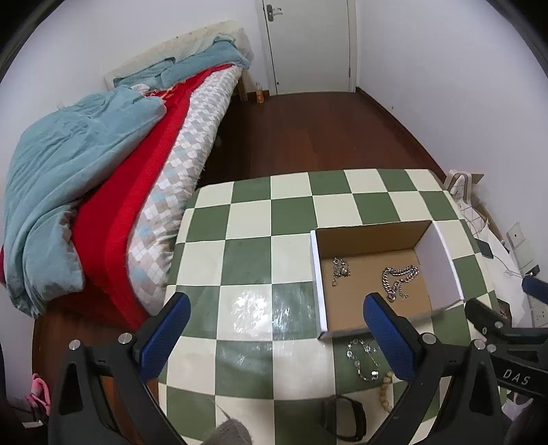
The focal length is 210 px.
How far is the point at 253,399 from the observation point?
0.19 m

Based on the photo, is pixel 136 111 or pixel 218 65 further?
pixel 218 65

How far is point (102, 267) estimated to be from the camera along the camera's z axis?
280 millimetres

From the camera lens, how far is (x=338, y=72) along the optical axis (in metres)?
1.58

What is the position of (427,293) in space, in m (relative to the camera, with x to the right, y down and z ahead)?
(0.215, 0.087, 0.233)

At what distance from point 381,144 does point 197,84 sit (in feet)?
3.88

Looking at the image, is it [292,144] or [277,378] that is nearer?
[277,378]

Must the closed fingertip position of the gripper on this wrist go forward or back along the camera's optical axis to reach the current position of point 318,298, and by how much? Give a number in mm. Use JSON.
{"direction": "forward", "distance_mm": 64}

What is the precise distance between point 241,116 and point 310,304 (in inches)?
67.87

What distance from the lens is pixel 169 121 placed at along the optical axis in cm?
58.2

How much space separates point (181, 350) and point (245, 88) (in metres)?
2.18

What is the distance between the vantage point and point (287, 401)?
186 millimetres

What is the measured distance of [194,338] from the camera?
241 mm

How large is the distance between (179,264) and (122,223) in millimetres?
150

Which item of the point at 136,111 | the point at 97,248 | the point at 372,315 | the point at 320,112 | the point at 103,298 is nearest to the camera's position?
the point at 372,315

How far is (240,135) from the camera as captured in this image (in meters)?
1.36

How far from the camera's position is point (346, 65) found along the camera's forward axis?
1505 mm

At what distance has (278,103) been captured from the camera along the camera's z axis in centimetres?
166.9

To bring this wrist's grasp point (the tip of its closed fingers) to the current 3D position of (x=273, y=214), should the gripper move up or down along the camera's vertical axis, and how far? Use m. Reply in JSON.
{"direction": "up", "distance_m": 0.065}

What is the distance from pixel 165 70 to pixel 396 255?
205.1 cm

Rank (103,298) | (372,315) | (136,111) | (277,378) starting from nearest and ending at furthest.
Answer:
(372,315) < (277,378) < (103,298) < (136,111)

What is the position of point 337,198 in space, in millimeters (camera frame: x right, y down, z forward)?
(107, -58, 351)

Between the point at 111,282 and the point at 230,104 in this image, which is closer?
the point at 111,282

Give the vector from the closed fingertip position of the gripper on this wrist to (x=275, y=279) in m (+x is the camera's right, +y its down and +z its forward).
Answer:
(0.000, 0.030, 0.150)

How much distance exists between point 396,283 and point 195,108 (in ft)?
2.76

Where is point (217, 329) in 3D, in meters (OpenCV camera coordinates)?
(-0.076, 0.128, 0.247)

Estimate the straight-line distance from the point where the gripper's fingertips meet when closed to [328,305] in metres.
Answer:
0.15
